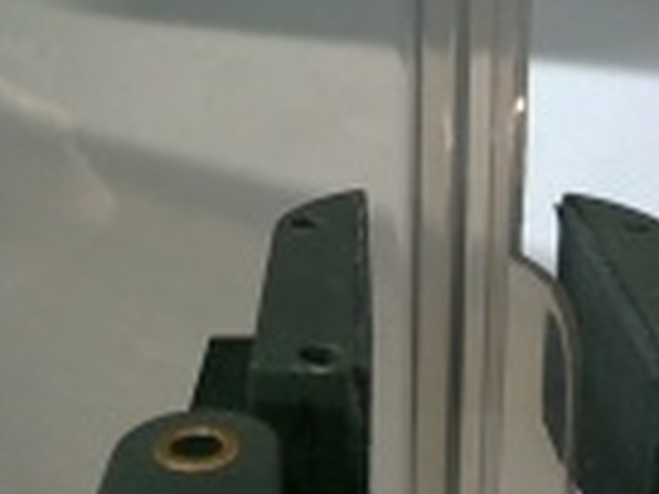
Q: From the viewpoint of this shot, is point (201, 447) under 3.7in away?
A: yes
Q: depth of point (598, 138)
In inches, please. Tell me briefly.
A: In this image, the depth of point (598, 138) is roughly 8.4in.
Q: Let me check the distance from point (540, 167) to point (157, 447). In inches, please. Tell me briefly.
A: Going straight from point (540, 167) to point (157, 447) covers 6.2in.
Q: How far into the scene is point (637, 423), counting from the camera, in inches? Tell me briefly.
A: The depth of point (637, 423) is 3.3in.
